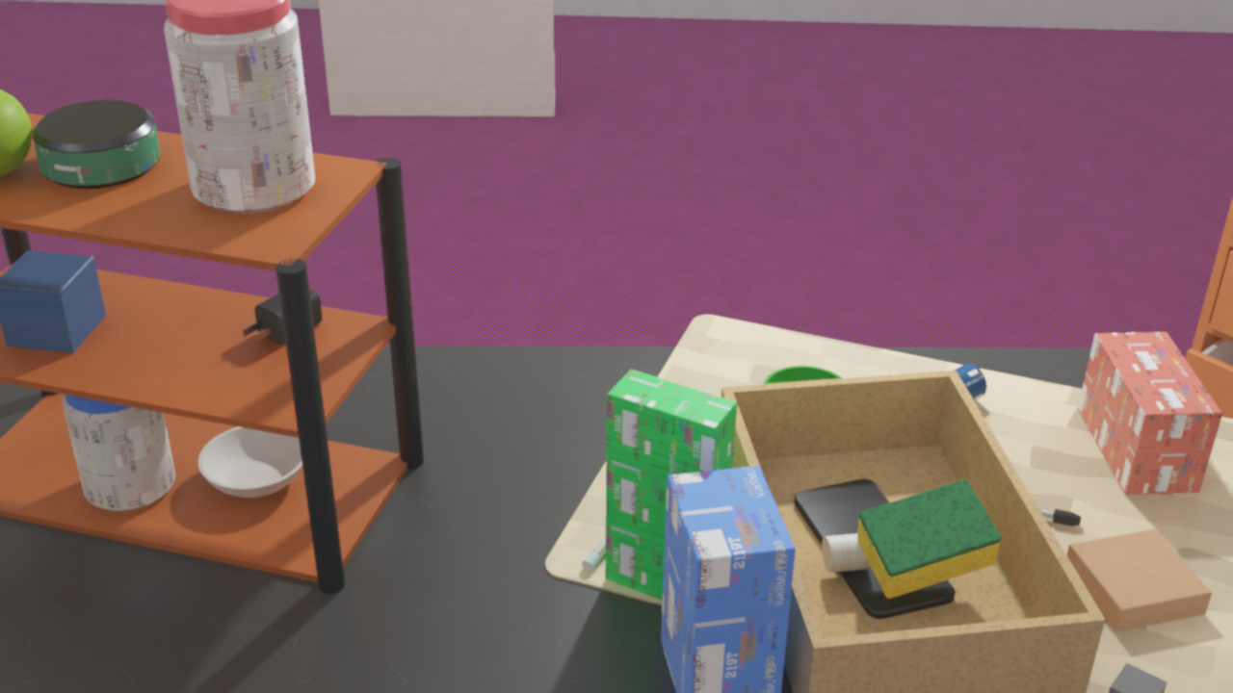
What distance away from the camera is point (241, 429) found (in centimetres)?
121.7

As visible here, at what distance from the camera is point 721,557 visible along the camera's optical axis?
907 mm

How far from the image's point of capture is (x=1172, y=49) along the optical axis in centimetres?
426.8

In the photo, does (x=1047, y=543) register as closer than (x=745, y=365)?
Yes

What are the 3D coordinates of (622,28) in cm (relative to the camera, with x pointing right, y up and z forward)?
(1.9, 95.3, 436.1)

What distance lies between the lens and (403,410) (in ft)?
3.913

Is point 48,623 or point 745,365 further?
point 745,365

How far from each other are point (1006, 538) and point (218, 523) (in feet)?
2.018

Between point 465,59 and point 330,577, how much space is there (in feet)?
9.169

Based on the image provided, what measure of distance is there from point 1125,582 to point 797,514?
0.253m

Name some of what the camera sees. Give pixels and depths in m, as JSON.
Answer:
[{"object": "box", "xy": [1148, 413], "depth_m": 1.161}, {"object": "jar", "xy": [119, 452], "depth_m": 1.129}]

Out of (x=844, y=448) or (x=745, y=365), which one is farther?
(x=745, y=365)

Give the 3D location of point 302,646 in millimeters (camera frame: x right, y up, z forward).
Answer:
(-226, -216, 1051)

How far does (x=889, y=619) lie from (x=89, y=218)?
63.9 centimetres

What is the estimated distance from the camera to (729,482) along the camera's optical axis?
969mm

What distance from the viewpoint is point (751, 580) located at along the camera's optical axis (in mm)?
922

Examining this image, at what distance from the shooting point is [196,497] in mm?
1182

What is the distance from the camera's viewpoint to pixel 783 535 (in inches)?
36.38
